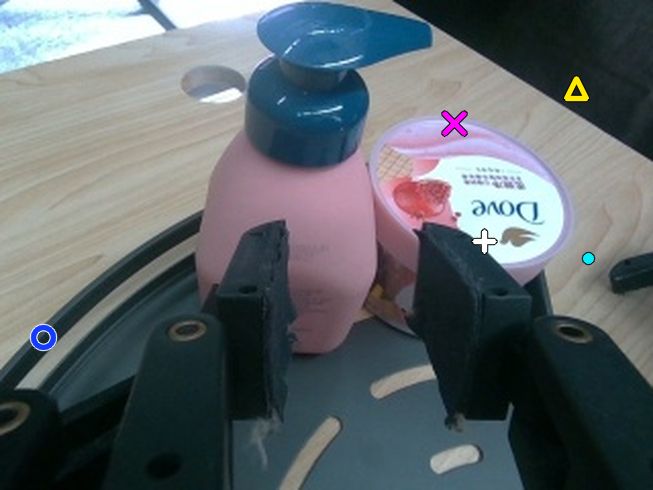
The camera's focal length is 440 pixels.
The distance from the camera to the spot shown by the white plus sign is 18.7 cm.
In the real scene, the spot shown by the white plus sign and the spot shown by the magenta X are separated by 7.8 cm, point to point.
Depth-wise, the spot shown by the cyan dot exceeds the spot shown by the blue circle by 12.6 cm.
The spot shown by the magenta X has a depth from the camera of 23.3 cm.
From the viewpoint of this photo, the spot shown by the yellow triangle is 112.0 cm away.
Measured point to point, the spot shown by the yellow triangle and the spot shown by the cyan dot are 102.5 cm apart.
